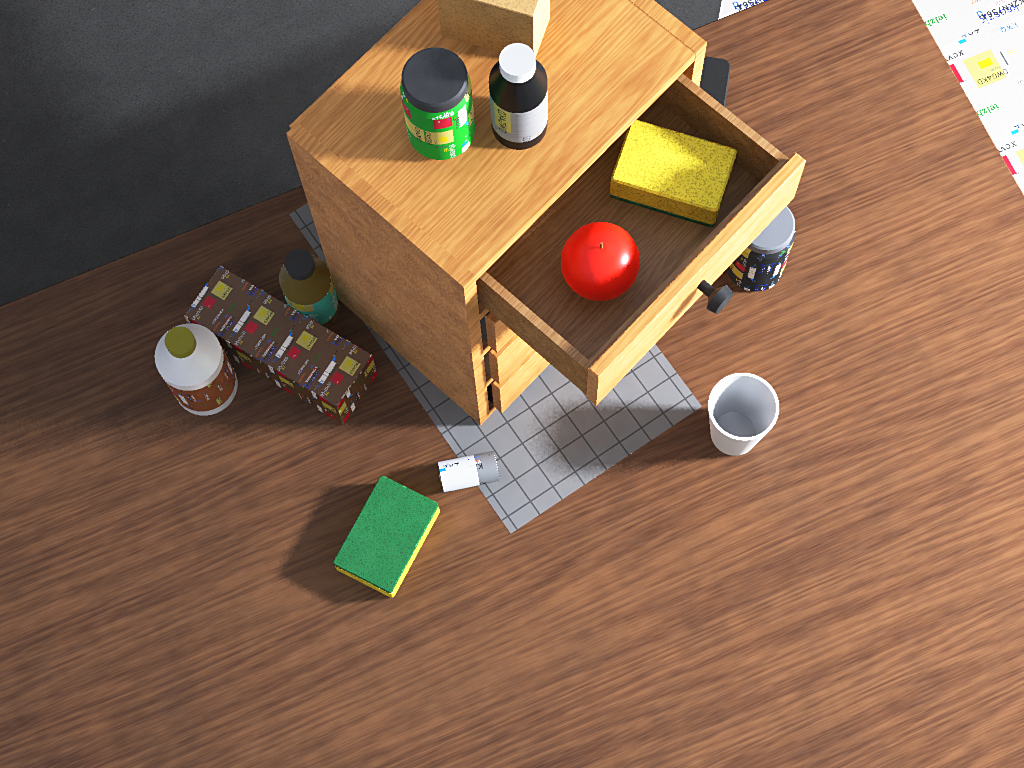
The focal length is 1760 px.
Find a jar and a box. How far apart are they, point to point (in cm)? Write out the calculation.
Jar: at (437, 103), depth: about 145.3 cm
Box: at (284, 345), depth: about 186.7 cm
Offset across the image: about 26.2 cm
Depth offset = 186.7 - 145.3 = 41.4 cm
Distance = sqrt(offset across the image^2 + depth offset^2) = sqrt(26.2^2 + 41.4^2) = 49.0 cm
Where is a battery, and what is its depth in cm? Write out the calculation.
Position in the image: (468, 471)
Edges: (439, 477), (496, 465)
Size in the image = sqrt((496 - 439)^2 + (477 - 465)^2) = 58 px
Actual size: about 6.1 cm
Depth = focal length * actual size / size in the image = 1760 * 6.1 / 58 = 185.1 cm
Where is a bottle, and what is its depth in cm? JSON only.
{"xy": [309, 287], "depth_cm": 184.3}
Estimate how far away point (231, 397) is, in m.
1.913
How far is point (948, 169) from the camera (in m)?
1.990
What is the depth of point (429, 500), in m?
1.850
